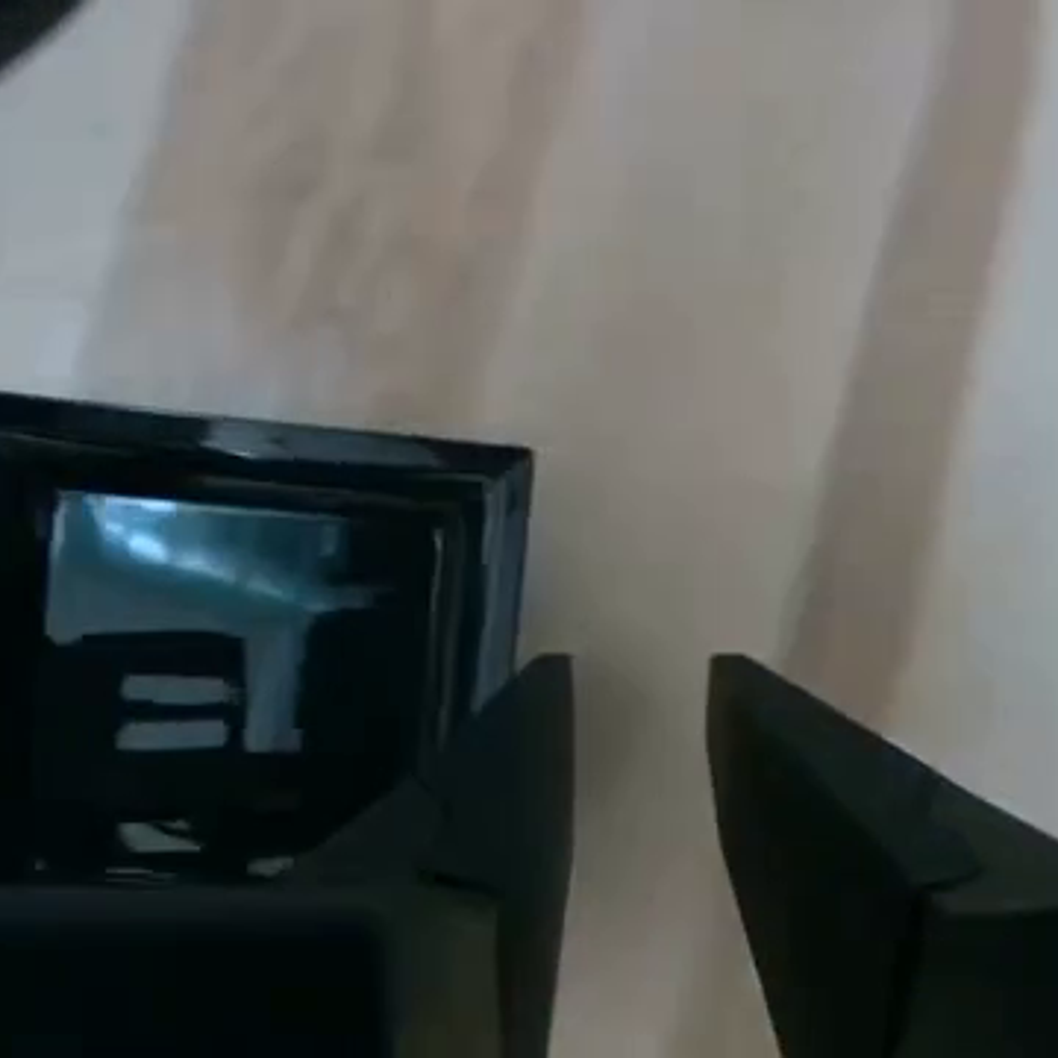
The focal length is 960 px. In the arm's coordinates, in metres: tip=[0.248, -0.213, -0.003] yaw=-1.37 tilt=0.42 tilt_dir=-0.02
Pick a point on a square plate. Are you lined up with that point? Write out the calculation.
Square plate: at (201, 636)
Where the gripper would land: (632, 695)
Gap right in the image: about -0.047 m
Gap up in the image: about 0.009 m
Image right, in the arm's axes = (cos(yaw), sin(yaw)) = (cos(-1.37), sin(-1.37)) = (0.199, -0.980)
Image up, in the arm's axes = (-sin(yaw), cos(yaw)) = (0.980, 0.199)
Move = gap right * image right + gap up * image up = -0.047 * (0.199, -0.980) + 0.009 * (0.980, 0.199) = (-0.001, 0.048) m
Target = tip + move = (0.248, -0.213) + (-0.001, 0.048) = (0.247, -0.165) m
Distance to move = sqrt((-0.001)^2 + 0.048^2) = 0.048 m
Lined up (within 0.02 m)? 0.048 >= 0.02, so no
